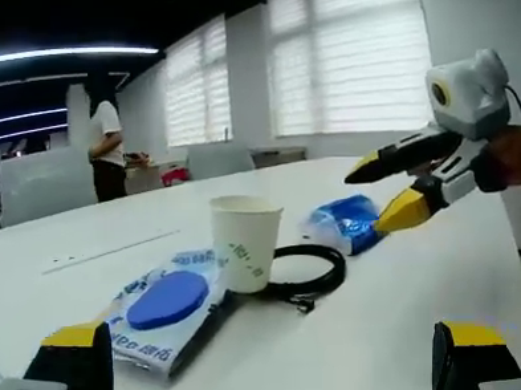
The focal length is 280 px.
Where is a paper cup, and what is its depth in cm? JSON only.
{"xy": [247, 223], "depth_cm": 23.7}
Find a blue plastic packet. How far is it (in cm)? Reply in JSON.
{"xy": [341, 224], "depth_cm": 40.1}
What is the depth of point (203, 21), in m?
3.269
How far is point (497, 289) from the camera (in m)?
0.227
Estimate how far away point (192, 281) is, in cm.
28.7
